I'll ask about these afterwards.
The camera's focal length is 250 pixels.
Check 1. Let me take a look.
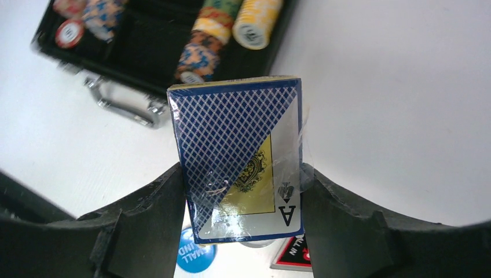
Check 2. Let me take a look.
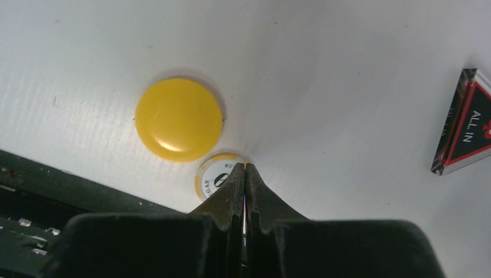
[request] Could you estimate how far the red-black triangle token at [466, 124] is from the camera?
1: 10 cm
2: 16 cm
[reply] 2
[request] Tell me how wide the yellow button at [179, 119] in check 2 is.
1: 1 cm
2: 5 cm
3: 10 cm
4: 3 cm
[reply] 2
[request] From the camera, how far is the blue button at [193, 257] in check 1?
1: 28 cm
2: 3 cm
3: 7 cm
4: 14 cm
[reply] 1
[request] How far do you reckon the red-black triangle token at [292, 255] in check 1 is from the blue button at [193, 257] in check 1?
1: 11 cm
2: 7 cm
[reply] 1
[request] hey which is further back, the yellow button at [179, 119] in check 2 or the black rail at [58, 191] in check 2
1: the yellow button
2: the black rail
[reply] 2
